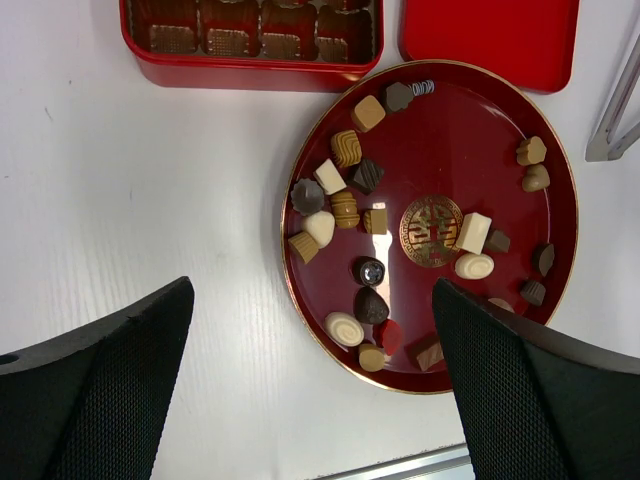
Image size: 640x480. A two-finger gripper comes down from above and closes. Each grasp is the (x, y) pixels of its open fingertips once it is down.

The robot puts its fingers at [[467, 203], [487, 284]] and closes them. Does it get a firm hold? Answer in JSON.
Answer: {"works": true}

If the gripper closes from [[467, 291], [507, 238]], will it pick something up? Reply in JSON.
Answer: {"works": false, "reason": "blocked"}

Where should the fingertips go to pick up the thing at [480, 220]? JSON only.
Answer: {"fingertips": [[469, 204], [478, 286]]}

